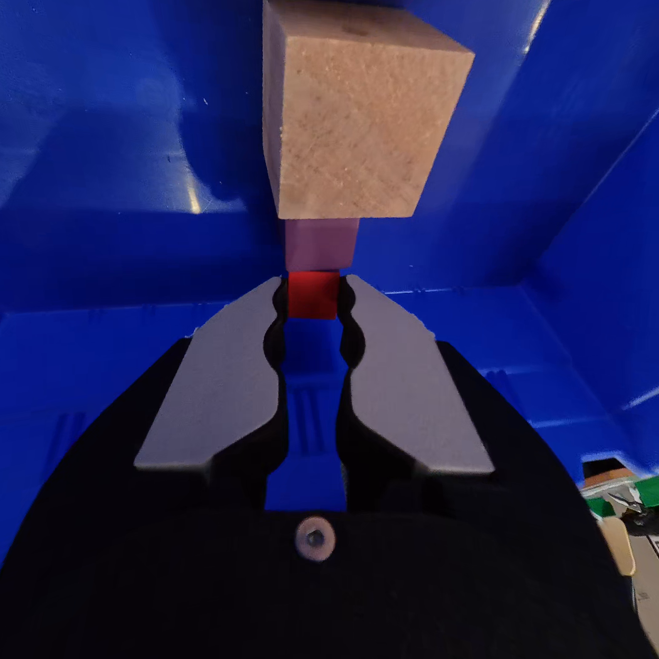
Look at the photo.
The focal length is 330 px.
Question: Tell me how far into the scene the surface at [628, 30] sits, measured from the camera. (Unit: cm) Tell me briefly.
Answer: The surface at [628, 30] sits about 10.0 cm away.

Question: Tell me how far into the scene the surface at [208, 379] sits, measured from the camera. (Unit: cm) Tell me briefly.
Answer: The surface at [208, 379] sits about 8.0 cm away.

Question: Tell me how far into the scene the surface at [488, 565] sits, measured from the camera. (Unit: cm) Tell me briefly.
Answer: The surface at [488, 565] sits about 5.0 cm away.

